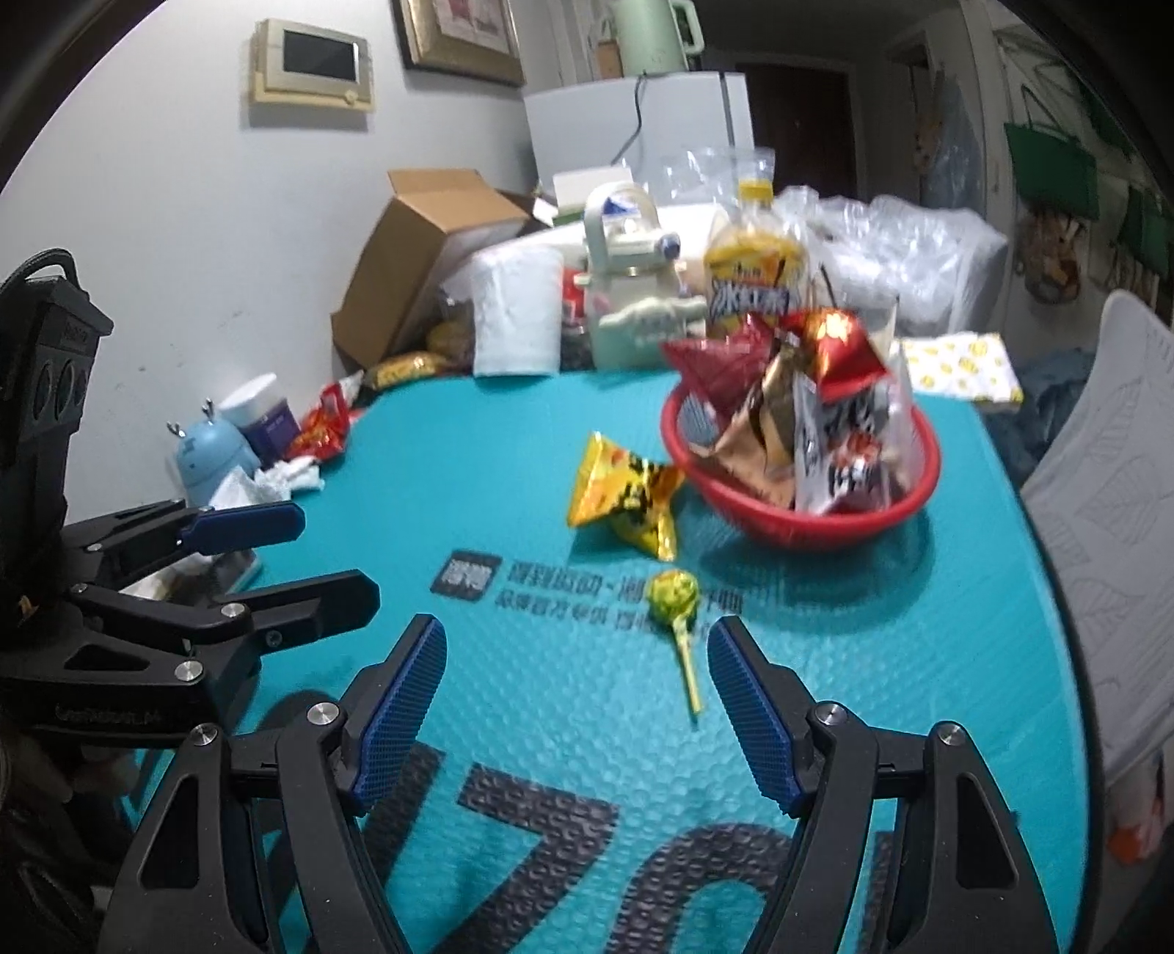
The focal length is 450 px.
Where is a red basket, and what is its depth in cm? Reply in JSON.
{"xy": [780, 528], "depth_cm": 20.4}
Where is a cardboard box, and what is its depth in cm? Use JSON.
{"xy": [442, 216], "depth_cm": 41.9}
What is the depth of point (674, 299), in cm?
36.7
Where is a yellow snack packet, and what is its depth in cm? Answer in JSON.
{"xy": [625, 488], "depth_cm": 26.7}
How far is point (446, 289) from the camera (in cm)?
45.6
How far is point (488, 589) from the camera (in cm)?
26.4
